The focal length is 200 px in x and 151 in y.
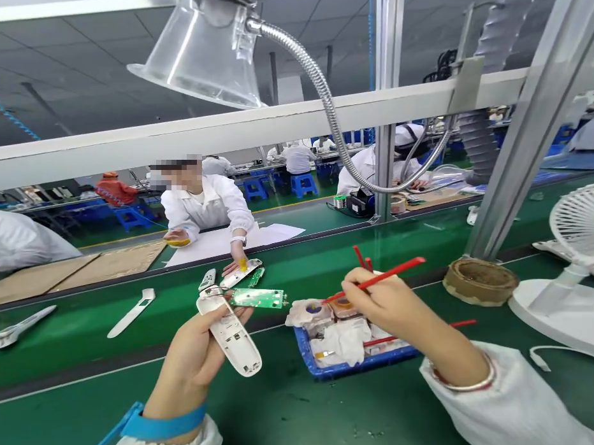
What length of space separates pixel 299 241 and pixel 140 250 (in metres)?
0.760

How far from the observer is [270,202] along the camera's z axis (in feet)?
15.771

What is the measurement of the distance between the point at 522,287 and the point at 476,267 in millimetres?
76

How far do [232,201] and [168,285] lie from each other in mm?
487

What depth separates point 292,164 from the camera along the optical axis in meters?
3.780

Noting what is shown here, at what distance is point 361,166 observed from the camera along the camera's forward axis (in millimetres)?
1237

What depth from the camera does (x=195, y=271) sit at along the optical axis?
67.5cm

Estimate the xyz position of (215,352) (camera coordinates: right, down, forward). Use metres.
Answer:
(-0.100, 0.211, 0.239)

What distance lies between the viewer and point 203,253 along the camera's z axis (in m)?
0.776

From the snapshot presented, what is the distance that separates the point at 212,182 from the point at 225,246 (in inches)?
16.19

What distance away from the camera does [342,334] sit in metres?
0.335

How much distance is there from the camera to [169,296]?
22.37 inches

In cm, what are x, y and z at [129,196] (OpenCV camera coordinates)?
(-291.7, -61.0, 327.1)

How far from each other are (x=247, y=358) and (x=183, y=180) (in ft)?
2.767

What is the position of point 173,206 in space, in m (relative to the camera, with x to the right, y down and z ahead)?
(-0.579, -0.101, 0.896)

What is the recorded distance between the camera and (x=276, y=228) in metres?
0.897

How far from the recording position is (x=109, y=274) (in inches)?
28.05
